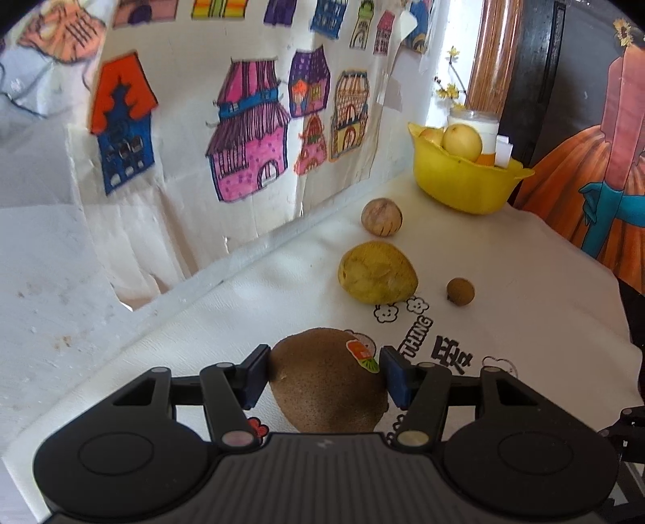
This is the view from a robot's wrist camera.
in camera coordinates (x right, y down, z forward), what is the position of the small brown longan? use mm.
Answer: (131, 11, 270)
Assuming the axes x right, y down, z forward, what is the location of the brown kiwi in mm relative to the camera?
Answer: (2, 42, 118)
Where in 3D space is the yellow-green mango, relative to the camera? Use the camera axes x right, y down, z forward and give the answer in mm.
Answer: (41, -6, 233)
